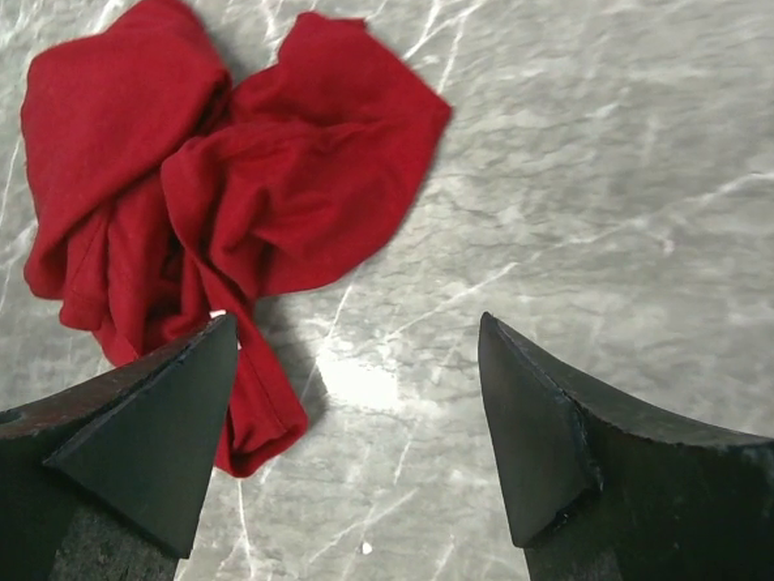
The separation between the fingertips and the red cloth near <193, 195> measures 16cm.
